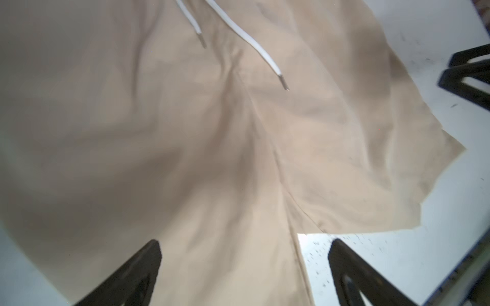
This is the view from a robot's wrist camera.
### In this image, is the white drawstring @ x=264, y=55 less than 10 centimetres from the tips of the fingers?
no

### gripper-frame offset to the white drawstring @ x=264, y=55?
right by 3.0 centimetres, then up by 8.9 centimetres, then forward by 19.4 centimetres

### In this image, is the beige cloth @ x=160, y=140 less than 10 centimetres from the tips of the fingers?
no

